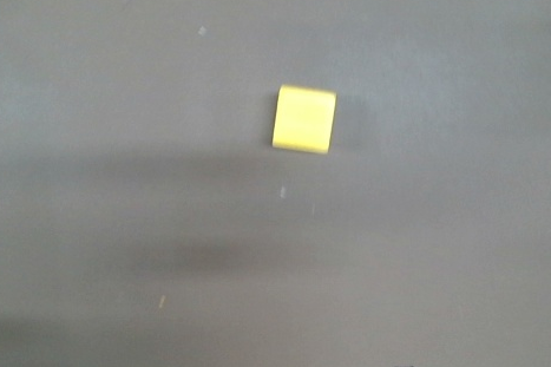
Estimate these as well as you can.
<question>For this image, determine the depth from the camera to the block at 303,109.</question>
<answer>0.401 metres</answer>
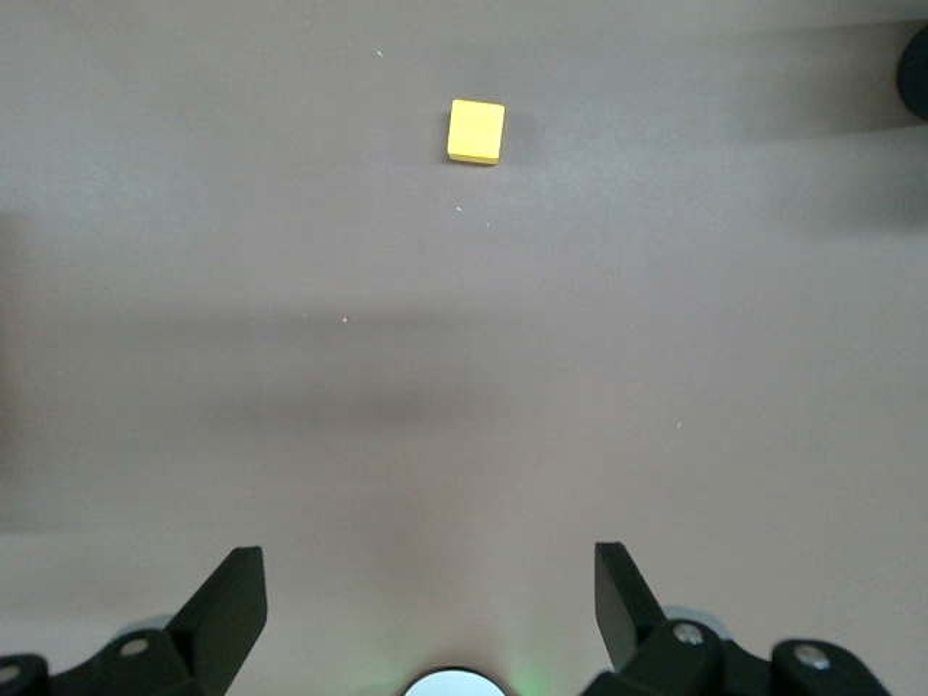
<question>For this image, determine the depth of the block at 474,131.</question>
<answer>0.533 metres</answer>
